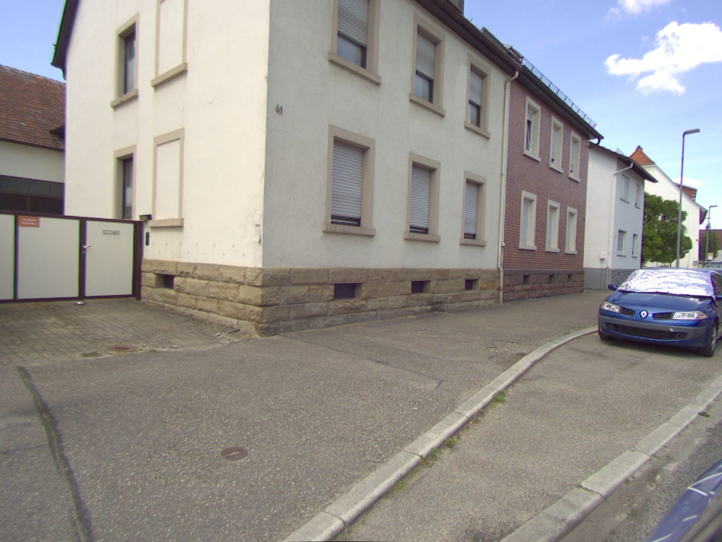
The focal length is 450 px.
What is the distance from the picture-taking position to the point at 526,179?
14888mm

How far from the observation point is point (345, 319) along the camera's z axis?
850 cm

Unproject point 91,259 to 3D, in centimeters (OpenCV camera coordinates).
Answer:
(-557, -22, 904)

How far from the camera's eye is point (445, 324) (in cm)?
899

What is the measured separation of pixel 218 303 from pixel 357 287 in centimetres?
270

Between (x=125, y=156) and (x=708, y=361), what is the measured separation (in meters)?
12.3

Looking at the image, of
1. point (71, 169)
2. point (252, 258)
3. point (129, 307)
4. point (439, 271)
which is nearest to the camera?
point (252, 258)

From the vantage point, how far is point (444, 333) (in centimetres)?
802

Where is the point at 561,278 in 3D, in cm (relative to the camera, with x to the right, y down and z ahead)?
(779, 29, 1784)

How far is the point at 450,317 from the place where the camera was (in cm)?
989

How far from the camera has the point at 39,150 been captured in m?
21.6

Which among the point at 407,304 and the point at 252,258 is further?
the point at 407,304

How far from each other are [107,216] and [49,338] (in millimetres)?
5788

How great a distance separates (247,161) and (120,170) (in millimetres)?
5488

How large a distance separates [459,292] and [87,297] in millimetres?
8589

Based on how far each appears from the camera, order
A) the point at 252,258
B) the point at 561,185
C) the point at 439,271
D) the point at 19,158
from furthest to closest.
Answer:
the point at 19,158, the point at 561,185, the point at 439,271, the point at 252,258

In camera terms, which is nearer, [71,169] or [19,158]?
[71,169]

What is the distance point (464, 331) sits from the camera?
8.42 meters

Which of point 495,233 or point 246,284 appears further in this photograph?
point 495,233

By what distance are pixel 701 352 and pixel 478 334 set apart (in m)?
3.70

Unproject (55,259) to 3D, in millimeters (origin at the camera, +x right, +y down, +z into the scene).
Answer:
(-5984, -221, 8526)

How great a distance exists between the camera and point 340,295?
8.62 meters

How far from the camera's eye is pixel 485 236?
12781 mm
